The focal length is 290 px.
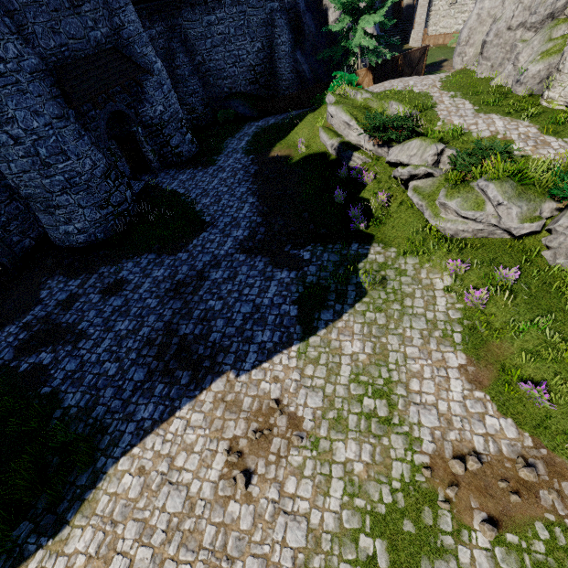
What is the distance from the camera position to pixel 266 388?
807cm

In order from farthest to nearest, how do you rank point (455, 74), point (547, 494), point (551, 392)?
1. point (455, 74)
2. point (551, 392)
3. point (547, 494)

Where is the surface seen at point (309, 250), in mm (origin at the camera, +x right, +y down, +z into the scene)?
(1027, -1361, 11857)

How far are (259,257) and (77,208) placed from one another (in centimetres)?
913

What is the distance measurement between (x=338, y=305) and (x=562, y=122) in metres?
11.9

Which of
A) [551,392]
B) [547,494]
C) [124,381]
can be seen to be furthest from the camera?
[124,381]

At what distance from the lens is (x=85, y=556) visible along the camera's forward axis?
20.0 feet

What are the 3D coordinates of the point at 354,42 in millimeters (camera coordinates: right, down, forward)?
(4782, -16434, 20119)

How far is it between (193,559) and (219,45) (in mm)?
29955

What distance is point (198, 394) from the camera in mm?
8227

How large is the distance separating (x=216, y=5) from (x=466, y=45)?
17457 millimetres

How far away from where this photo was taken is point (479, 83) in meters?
16.1

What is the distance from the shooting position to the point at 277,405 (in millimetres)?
7656

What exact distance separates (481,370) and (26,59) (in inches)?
739

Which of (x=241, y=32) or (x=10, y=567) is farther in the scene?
(x=241, y=32)

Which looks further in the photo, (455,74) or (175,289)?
(455,74)

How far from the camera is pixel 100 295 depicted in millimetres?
12049

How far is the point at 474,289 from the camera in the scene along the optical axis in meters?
9.20

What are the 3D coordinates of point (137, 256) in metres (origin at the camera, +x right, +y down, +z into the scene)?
(-6.81, -1.27, 13.56)

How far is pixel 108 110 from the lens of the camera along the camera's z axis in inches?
607

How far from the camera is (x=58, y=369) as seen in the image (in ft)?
32.2

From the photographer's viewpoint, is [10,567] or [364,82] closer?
[10,567]

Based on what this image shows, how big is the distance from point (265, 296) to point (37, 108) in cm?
1169
